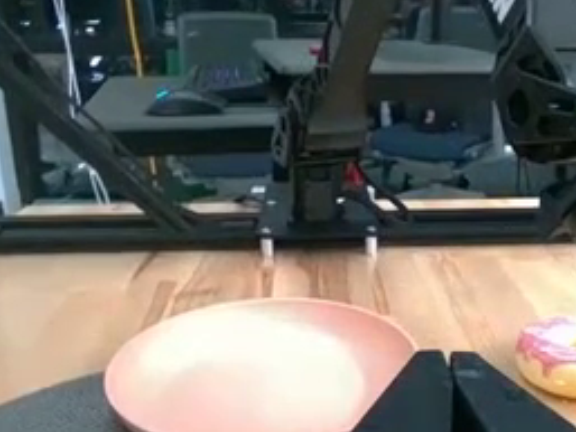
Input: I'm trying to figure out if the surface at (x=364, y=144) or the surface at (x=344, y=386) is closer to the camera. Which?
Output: the surface at (x=344, y=386)
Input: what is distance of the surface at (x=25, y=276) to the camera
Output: ~71.8 cm
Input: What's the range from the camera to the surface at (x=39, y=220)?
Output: ~81.2 cm
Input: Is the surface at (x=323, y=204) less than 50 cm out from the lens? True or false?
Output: false
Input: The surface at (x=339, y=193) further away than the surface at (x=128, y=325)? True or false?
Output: true
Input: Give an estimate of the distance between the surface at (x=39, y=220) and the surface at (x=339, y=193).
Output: ~32.1 cm
